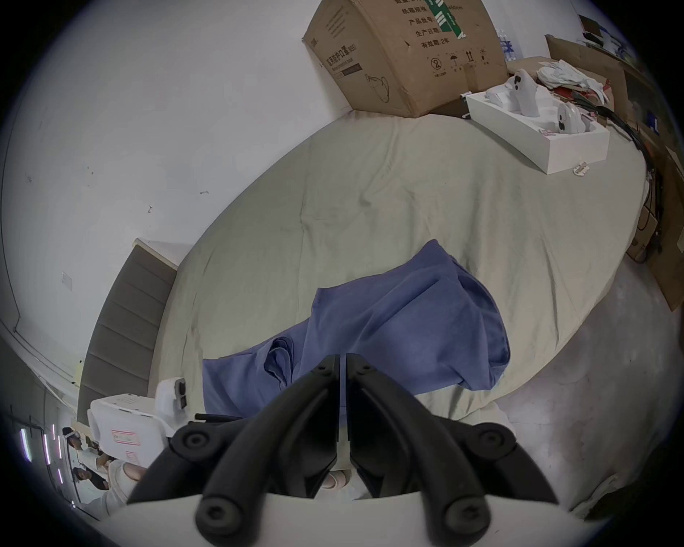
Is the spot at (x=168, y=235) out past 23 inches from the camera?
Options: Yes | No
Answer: Yes
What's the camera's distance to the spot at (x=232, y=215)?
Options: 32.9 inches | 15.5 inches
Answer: 32.9 inches
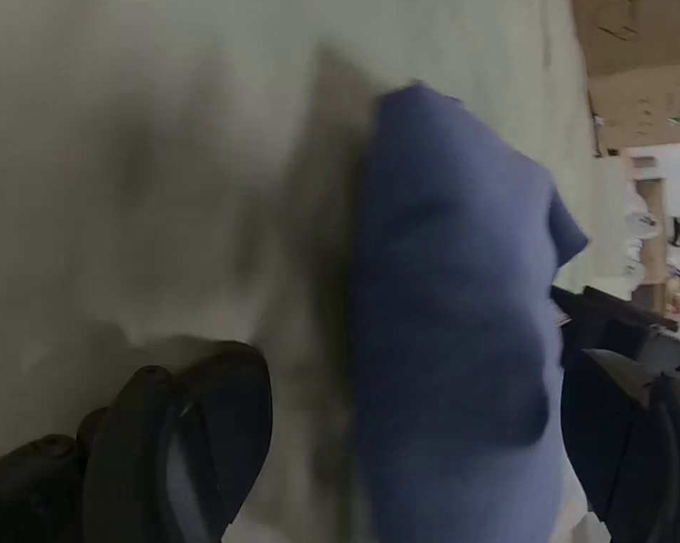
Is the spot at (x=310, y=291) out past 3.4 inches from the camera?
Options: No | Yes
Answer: Yes
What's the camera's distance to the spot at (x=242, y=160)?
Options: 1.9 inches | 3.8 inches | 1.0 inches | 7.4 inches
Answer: 3.8 inches
